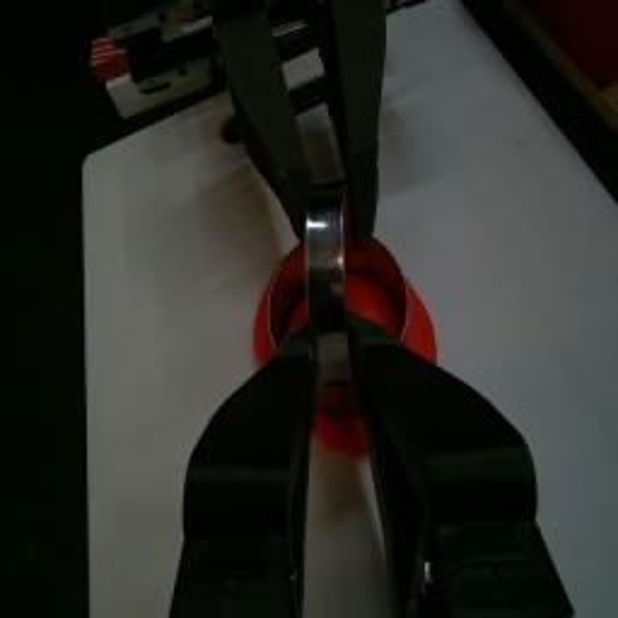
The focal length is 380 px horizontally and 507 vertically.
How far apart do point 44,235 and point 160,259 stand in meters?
0.088

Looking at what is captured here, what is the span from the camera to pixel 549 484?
14.7cm

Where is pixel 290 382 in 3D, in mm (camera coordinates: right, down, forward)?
(-4, 15, 105)

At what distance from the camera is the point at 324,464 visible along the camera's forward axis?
163mm

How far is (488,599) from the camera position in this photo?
6.2cm

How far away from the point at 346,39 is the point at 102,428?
17.3cm

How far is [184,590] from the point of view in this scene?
0.214 ft

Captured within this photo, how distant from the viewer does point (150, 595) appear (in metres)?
0.152

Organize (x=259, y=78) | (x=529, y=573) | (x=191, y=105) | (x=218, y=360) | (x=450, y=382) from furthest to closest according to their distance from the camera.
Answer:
(x=191, y=105) → (x=218, y=360) → (x=259, y=78) → (x=450, y=382) → (x=529, y=573)

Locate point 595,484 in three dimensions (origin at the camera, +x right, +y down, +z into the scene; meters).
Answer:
(0.111, 0.050, 0.144)

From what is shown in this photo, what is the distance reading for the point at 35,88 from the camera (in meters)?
0.308

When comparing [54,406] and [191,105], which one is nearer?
[54,406]

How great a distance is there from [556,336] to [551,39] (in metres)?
0.161

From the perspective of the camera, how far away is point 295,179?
14.2 cm

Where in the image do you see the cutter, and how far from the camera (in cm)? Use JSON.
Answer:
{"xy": [322, 242], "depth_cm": 11.3}

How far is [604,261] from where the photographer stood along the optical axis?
177mm

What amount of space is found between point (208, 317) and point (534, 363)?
15.6 centimetres

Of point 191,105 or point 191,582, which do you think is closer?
point 191,582
